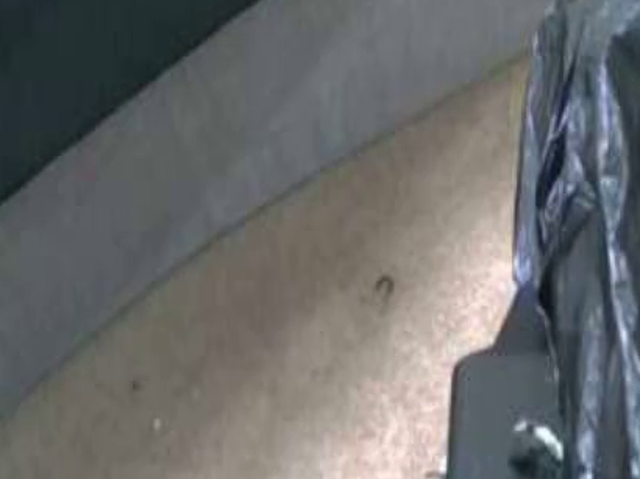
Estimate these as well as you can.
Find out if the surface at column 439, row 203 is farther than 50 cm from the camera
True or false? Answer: true
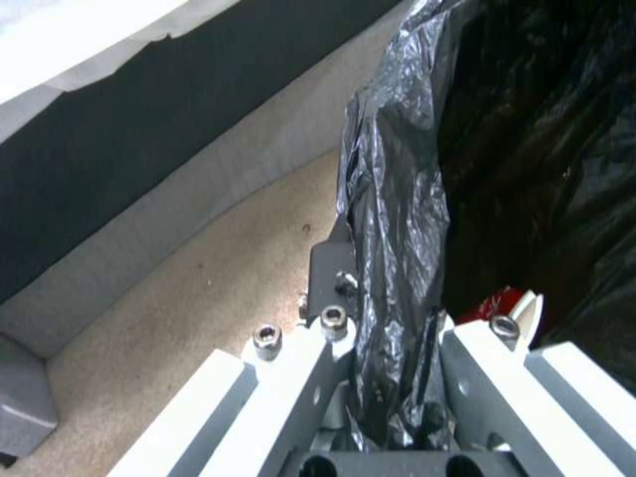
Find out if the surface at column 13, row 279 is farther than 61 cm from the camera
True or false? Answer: false
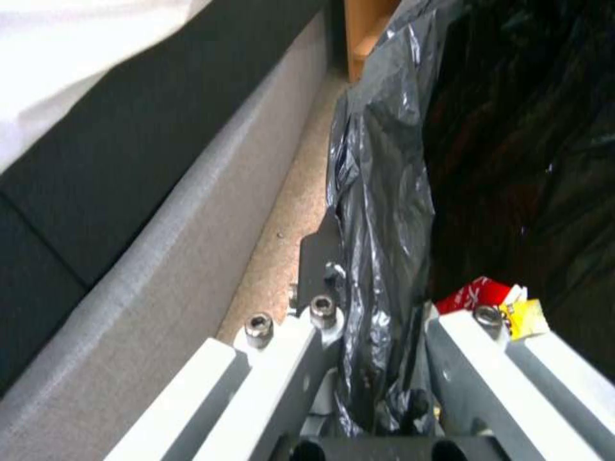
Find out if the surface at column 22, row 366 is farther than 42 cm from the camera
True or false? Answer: false
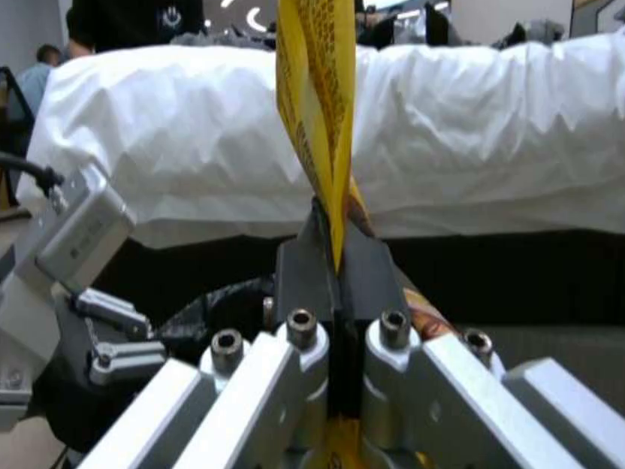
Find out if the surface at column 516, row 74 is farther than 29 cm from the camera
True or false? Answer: true
